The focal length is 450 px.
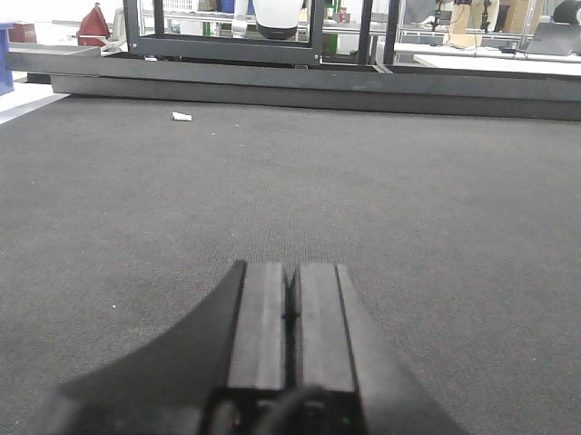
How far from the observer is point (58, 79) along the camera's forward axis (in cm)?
92.8

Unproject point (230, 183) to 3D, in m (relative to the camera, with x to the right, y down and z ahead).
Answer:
(-0.064, -0.014, 0.550)

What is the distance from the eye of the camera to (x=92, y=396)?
0.06 metres

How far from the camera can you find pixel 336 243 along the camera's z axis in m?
0.43

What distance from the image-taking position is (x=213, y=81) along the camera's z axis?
0.92 metres

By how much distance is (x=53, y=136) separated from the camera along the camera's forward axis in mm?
691

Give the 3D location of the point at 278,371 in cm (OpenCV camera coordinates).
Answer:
(-0.1, 3.1, 7.8)

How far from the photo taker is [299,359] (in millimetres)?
84

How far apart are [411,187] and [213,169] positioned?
10.08 inches

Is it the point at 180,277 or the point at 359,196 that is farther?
the point at 359,196

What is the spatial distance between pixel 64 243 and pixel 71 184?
0.479 feet

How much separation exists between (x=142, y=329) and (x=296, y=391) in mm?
251

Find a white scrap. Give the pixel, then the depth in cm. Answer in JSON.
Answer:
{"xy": [182, 116], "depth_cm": 80.7}

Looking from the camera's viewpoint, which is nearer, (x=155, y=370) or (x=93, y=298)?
(x=155, y=370)

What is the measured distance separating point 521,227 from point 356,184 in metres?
0.19

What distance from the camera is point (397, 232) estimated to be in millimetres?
454

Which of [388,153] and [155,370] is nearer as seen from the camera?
[155,370]

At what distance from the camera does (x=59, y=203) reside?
474 millimetres
